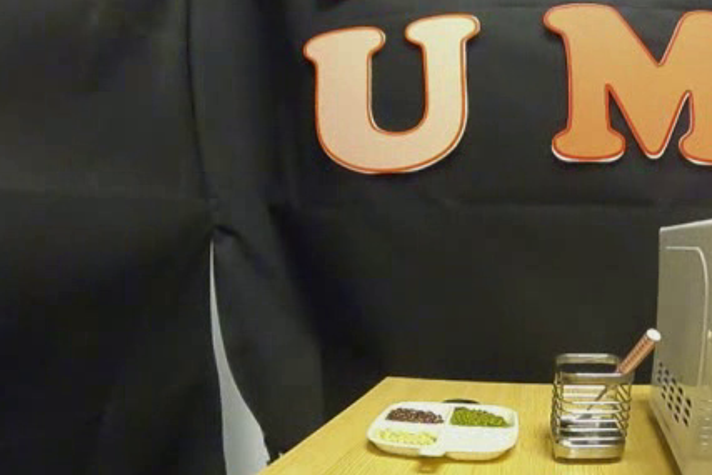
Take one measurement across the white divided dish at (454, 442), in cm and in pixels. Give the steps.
Actual size: about 16.8 cm
Edges: (369, 427), (517, 433)
Size in pixels = sqrt((517 - 369)^2 + (433 - 427)^2) = 148 px
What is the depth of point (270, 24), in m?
0.97
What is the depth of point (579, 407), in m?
0.51
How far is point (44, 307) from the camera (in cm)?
61.5
